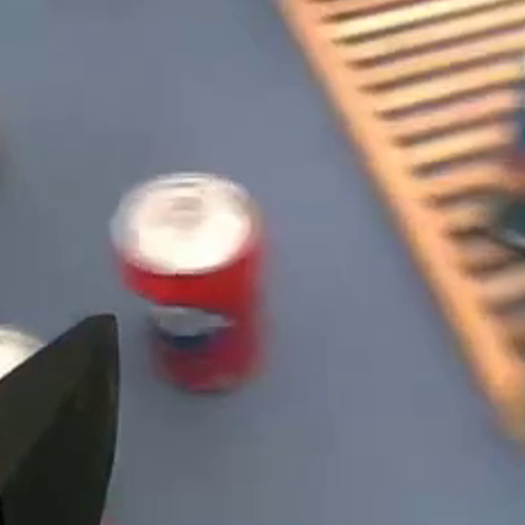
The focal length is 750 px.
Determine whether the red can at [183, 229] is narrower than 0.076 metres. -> Yep
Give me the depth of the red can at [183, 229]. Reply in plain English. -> Roughly 0.322 metres.
